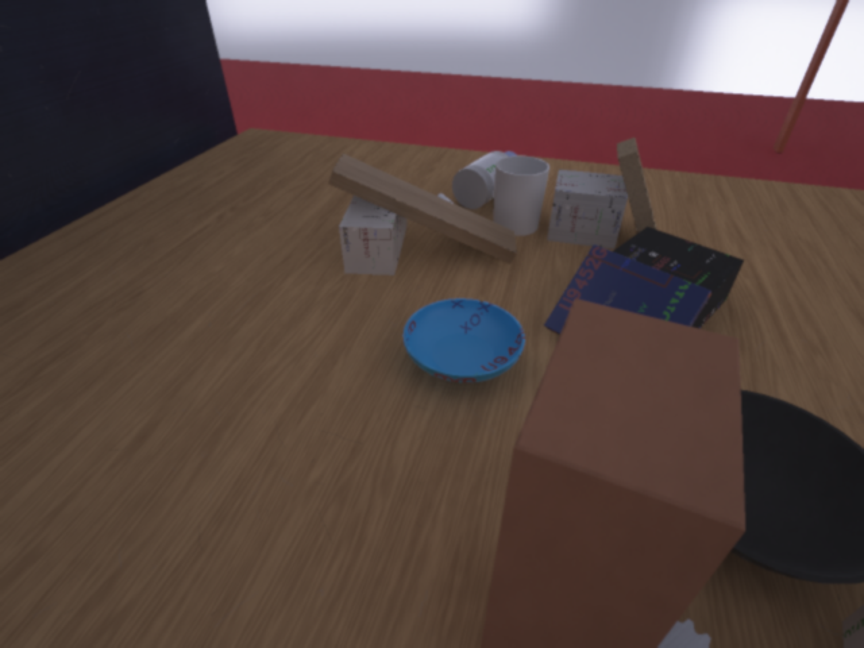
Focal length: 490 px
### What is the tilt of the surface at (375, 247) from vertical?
0 degrees.

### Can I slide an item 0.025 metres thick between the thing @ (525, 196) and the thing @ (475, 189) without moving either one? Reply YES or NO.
NO.

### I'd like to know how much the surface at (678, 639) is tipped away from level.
0 degrees.

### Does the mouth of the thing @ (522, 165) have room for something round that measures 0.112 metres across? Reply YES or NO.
NO.

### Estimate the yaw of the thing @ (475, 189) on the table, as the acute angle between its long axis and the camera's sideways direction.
56 degrees.

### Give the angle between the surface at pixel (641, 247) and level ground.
0 degrees.

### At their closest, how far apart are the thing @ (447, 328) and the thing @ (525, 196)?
0.159 metres.

